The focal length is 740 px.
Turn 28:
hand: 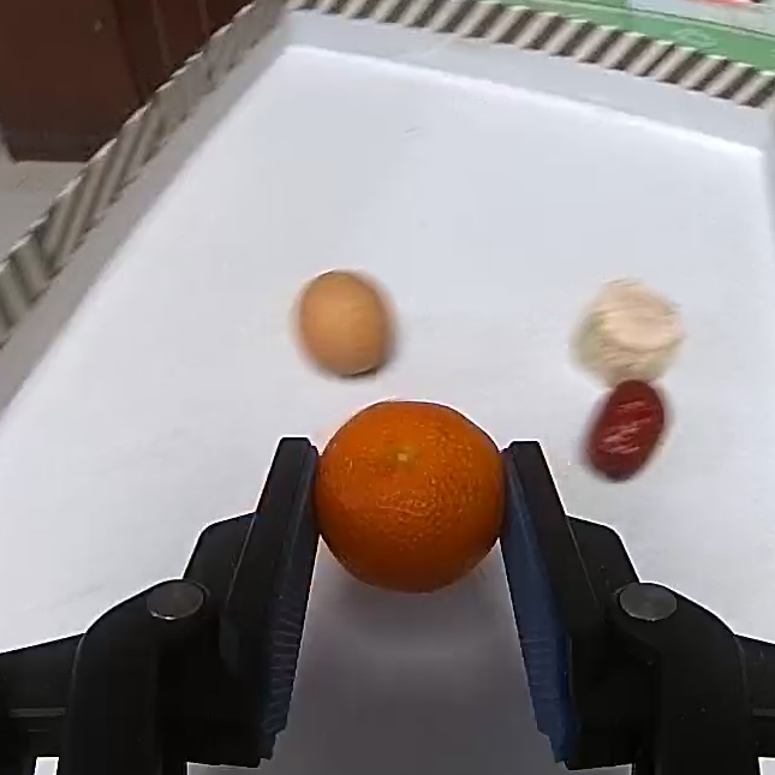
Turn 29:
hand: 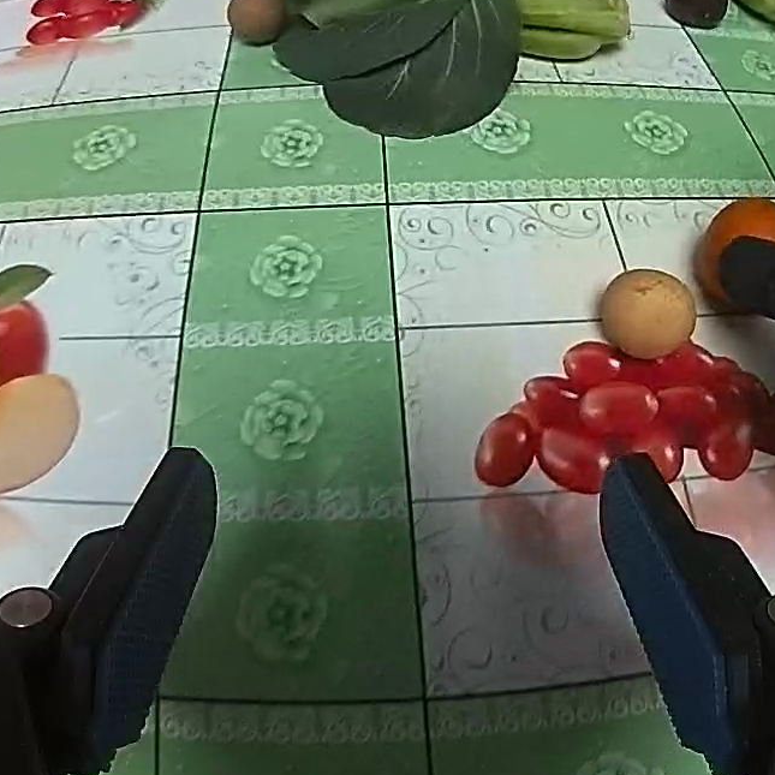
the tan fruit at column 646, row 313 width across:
2.6 cm
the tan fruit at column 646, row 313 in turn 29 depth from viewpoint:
17.7 cm
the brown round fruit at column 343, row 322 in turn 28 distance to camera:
18.8 cm
